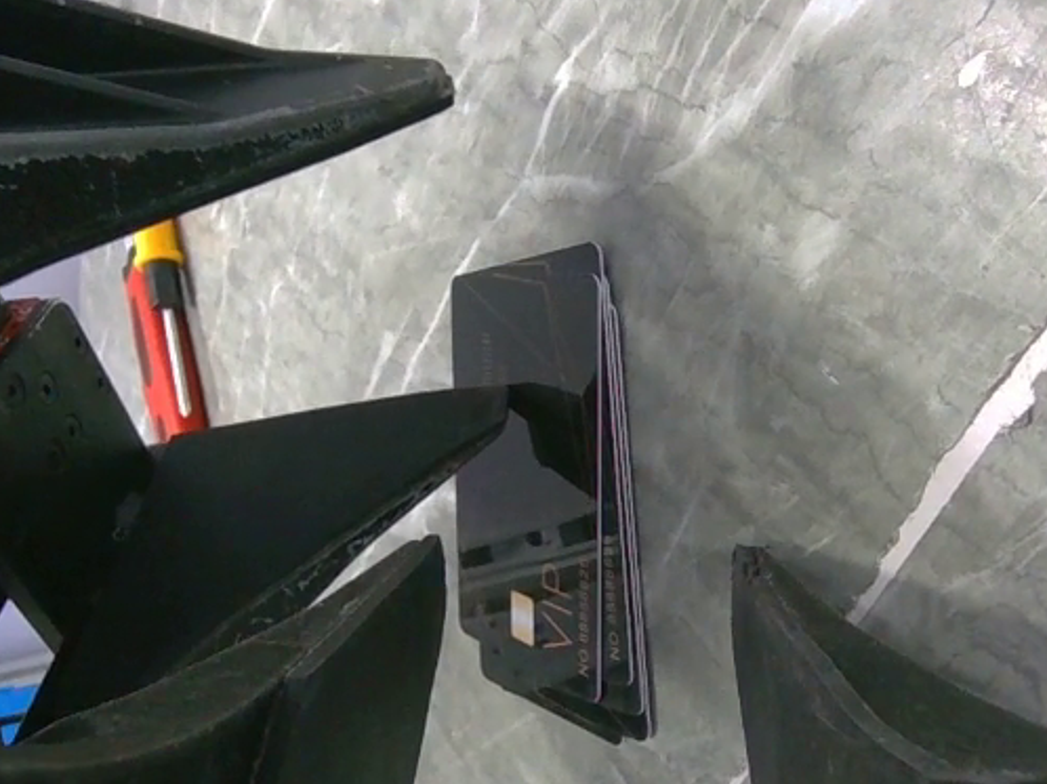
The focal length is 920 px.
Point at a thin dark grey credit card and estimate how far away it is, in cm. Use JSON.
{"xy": [545, 488], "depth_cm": 19.1}
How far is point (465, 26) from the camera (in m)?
0.202
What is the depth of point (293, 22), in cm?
27.2
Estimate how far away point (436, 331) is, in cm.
22.6
